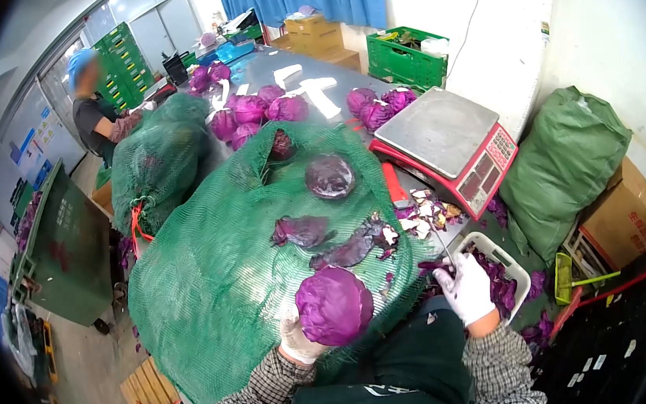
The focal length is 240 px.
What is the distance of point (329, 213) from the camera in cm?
57.1

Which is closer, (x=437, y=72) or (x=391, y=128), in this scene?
(x=391, y=128)

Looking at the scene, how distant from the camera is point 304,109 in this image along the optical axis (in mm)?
724

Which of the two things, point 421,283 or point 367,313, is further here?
point 421,283

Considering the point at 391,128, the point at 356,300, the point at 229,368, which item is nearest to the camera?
the point at 356,300

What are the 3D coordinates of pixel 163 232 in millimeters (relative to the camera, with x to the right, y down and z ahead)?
(-368, 74, 466)

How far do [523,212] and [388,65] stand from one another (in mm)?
1248

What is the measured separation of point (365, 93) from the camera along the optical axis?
681 millimetres

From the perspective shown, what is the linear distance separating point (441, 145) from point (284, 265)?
434 mm

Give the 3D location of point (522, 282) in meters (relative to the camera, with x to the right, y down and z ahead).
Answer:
(0.906, 0.387, 0.779)

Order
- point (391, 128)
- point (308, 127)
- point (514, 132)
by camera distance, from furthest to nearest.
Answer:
point (514, 132) > point (308, 127) > point (391, 128)

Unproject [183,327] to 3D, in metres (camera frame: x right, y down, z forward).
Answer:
(-0.289, 0.261, 0.389)

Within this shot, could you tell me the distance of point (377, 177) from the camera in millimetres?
531

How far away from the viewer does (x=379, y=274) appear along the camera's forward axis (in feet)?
1.493

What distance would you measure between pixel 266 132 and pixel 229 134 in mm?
256

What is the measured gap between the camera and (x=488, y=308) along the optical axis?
0.893 feet

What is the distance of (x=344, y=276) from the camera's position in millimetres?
278

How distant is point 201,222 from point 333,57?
2.319 meters

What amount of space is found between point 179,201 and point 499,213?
67.05 inches

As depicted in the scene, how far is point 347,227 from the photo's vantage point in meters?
0.535

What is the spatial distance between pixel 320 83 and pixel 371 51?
80.6 centimetres

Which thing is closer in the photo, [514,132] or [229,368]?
[229,368]

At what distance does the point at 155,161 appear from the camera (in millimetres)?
522
